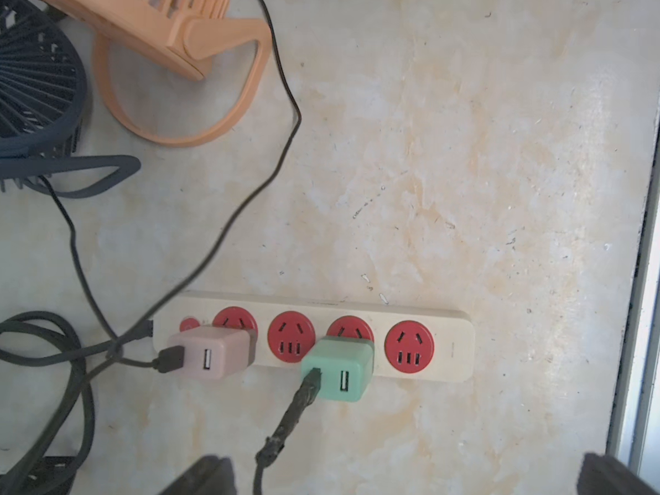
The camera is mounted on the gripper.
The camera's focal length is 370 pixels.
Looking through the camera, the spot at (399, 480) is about 0.298 meters away.
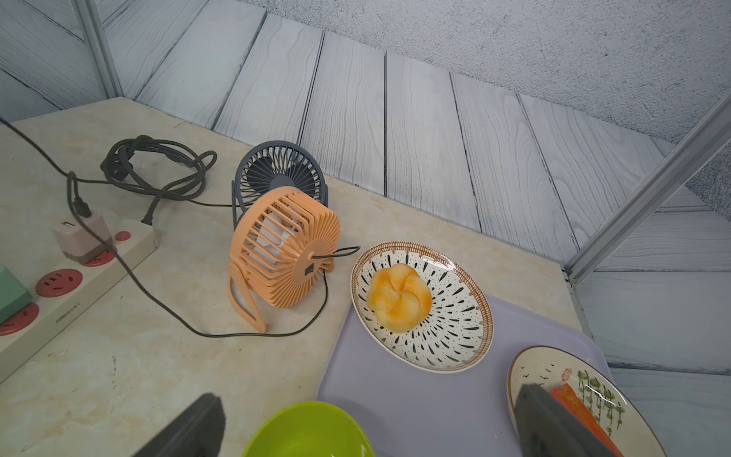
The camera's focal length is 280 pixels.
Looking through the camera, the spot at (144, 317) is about 0.303 meters away.
